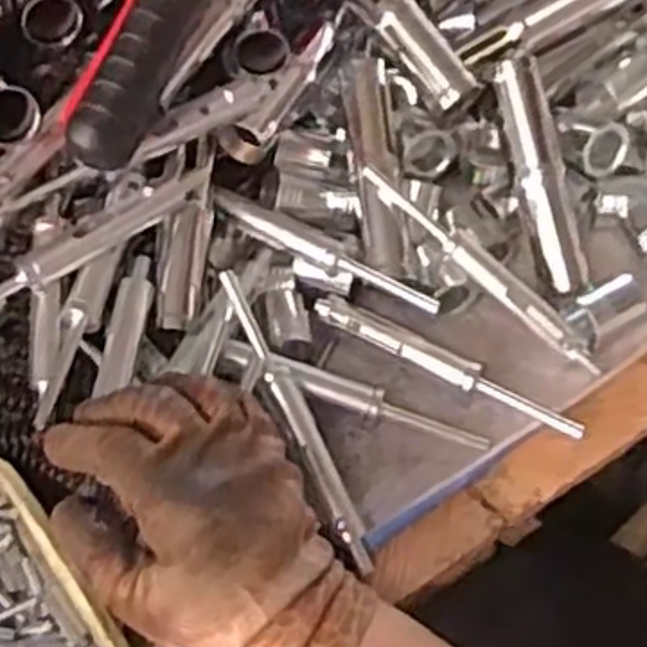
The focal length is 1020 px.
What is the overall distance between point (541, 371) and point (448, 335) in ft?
0.17

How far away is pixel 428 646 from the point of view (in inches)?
16.77

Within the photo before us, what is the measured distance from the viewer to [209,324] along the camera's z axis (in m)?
0.50

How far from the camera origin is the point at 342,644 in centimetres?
40.8

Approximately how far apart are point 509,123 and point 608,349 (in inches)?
5.12

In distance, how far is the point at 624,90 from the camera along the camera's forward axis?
1.926 feet

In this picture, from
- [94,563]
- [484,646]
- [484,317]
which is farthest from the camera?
[484,646]

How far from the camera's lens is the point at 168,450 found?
0.40 metres

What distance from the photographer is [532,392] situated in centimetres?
53.2

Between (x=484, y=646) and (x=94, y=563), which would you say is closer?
(x=94, y=563)

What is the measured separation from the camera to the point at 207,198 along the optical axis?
53.4 centimetres

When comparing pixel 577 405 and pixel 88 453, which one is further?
pixel 577 405

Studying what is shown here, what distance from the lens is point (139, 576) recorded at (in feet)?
1.31

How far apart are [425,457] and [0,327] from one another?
22.6cm

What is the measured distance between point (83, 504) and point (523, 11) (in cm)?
36.5

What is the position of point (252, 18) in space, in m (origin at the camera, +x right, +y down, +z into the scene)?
(-0.038, -0.159, 0.539)

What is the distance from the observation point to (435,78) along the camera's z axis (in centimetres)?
56.0

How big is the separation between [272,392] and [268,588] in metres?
0.11

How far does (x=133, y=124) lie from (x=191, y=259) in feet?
0.25

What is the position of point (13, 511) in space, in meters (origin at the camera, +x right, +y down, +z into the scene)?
(-0.144, 0.087, 0.460)

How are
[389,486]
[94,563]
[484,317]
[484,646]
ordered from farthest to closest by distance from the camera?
[484,646]
[484,317]
[389,486]
[94,563]

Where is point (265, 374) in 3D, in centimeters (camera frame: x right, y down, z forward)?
(-2.8, 2.5, 48.4)

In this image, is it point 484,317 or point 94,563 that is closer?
point 94,563
